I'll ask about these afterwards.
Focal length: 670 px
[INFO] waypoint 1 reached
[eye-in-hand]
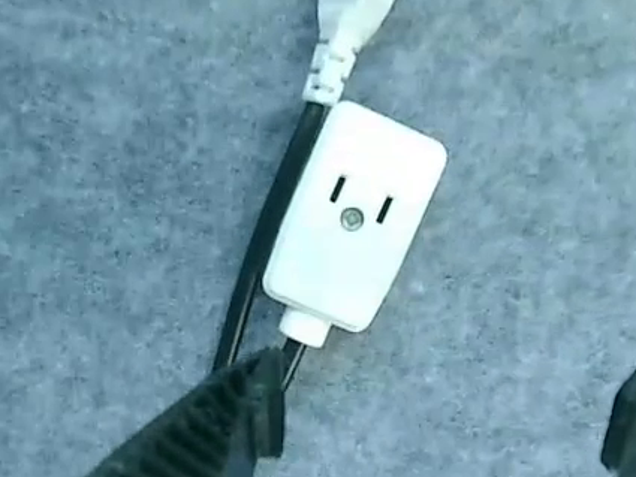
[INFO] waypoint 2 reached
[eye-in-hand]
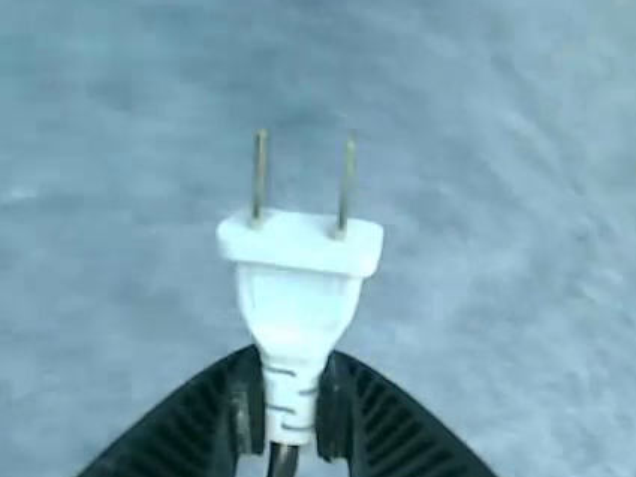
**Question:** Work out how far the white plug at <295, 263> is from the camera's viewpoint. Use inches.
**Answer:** I'd estimate 4.5 in.

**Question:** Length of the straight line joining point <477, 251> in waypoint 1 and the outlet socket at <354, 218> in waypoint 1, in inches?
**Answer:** Roughly 1.5 in in a straight line.

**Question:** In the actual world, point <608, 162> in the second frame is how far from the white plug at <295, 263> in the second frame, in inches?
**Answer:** About 3.6 in apart.

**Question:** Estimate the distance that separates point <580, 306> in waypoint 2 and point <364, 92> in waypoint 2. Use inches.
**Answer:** They're about 3.1 in apart.

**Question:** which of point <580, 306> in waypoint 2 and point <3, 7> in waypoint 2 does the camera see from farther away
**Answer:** Point <580, 306> in waypoint 2 is farther.

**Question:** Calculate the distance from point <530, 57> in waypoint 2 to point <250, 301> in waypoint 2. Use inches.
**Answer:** That's roughly 3.4 in.

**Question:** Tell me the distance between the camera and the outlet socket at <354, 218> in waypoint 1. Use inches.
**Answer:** Approximately 6.1 in.

